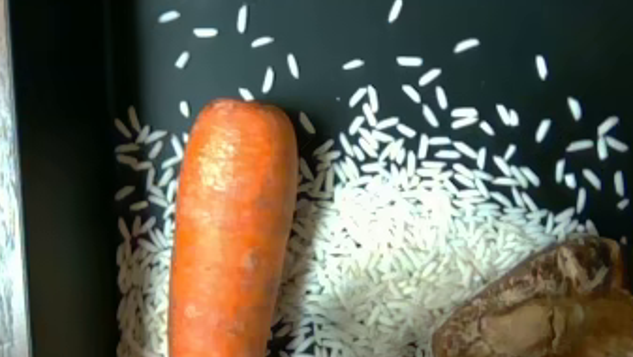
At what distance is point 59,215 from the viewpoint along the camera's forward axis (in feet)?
0.484

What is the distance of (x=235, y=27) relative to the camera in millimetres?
168

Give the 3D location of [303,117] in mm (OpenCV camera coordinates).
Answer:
(-4, -16, 169)

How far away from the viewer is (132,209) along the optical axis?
0.553 feet

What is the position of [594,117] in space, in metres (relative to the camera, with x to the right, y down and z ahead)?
(0.075, -0.016, 0.172)

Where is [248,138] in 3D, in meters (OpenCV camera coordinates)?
(-0.016, -0.009, 0.140)

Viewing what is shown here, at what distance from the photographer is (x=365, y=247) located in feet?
0.554

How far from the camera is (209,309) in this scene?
0.142m

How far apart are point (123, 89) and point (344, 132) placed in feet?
0.204

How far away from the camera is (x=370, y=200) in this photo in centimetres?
16.9

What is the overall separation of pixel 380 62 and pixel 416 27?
0.013m

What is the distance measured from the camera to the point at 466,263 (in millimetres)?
169

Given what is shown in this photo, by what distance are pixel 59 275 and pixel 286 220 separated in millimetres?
58

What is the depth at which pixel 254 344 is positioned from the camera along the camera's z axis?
14.9 centimetres

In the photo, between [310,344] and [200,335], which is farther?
[310,344]

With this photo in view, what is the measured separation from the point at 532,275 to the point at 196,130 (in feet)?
0.295

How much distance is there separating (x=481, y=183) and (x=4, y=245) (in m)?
0.137

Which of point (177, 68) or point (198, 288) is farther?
point (177, 68)

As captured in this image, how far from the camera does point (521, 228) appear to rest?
0.560 feet

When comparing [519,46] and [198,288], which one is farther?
[519,46]

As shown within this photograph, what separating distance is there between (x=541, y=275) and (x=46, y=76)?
131 millimetres
